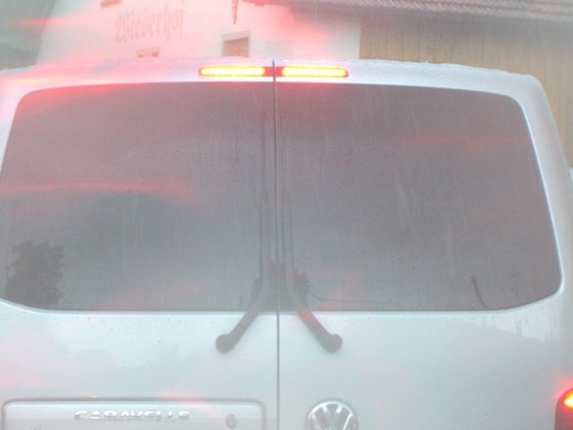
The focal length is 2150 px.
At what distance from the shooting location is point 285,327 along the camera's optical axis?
526 centimetres

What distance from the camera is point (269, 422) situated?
5254 millimetres

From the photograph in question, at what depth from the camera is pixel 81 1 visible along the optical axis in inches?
1652

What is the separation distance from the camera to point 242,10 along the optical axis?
34.6 m

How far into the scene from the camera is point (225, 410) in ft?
17.2

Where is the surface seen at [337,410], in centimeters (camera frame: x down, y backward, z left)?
(47, -525, -12)

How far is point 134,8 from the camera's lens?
39.2 metres

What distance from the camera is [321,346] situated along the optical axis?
5.25m

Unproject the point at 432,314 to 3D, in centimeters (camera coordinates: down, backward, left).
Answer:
(24, -531, -36)

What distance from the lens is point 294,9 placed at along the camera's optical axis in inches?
1288

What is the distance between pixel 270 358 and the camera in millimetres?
5269

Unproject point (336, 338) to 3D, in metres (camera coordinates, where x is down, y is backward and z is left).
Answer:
(0.30, -5.28, -0.12)

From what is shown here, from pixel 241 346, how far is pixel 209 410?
0.18 metres
